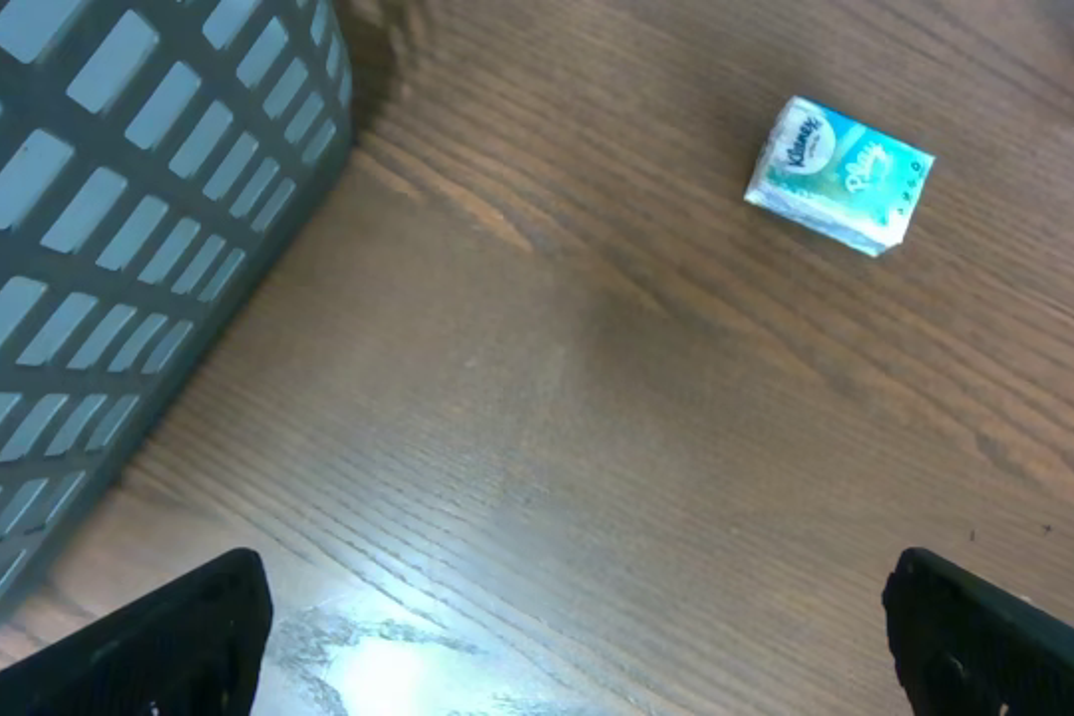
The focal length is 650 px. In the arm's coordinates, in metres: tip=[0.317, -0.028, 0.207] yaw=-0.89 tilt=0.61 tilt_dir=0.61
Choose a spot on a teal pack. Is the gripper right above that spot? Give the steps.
Teal pack: pixel (838, 179)
Going straight down, the gripper lands at: (543, 499)
Offset right in the image ≈ 0.136 m
Offset up in the image ≈ 0.152 m
Image right, in the arm's axes = (cos(yaw), sin(yaw)) = (cos(-0.89), sin(-0.89)) = (0.629, -0.777)
Image up, in the arm's axes = (-sin(yaw), cos(yaw)) = (0.777, 0.629)
Move = offset right × image right + offset up × image up = 0.136 × (0.629, -0.777) + 0.152 × (0.777, 0.629) = (0.204, -0.010) m
Goal = tip + move = (0.317, -0.028) + (0.204, -0.010) = (0.521, -0.038) m
Length of the move = √(0.204² + (-0.010)²) = 0.204 m
Lined up (within 0.02 m)? 0.204 ≥ 0.02, so no
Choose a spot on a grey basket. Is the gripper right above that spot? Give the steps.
Grey basket: pixel (140, 120)
Going straight down, the gripper lands at: (543, 499)
Offset right in the image ≈ -0.116 m
Offset up in the image ≈ 0.109 m
Image right, in the arm's axes = (cos(yaw), sin(yaw)) = (cos(-0.89), sin(-0.89)) = (0.629, -0.777)
Image up, in the arm's axes = (-sin(yaw), cos(yaw)) = (0.777, 0.629)
Move = offset right × image right + offset up × image up = -0.116 × (0.629, -0.777) + 0.109 × (0.777, 0.629) = (0.012, 0.159) m
Goal = tip + move = (0.317, -0.028) + (0.012, 0.159) = (0.329, 0.131) m
Length of the move = √(0.012² + 0.159²) = 0.159 m
Lined up (within 0.02 m)? 0.159 ≥ 0.02, so no
